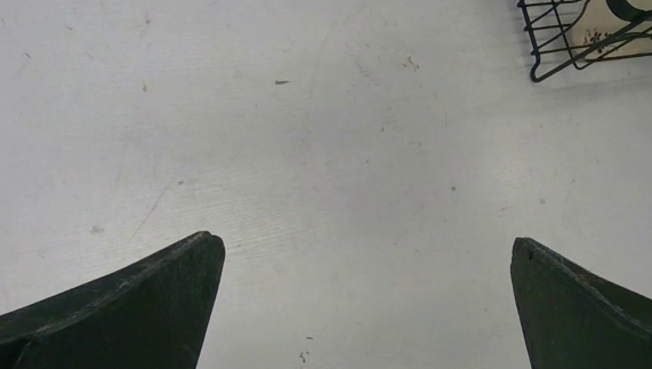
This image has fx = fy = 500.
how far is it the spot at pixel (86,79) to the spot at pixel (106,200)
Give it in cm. 10.3 cm
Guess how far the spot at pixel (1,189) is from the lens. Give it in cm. 40.3 cm
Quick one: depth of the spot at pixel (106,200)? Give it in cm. 41.1 cm
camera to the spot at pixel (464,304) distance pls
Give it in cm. 43.3 cm
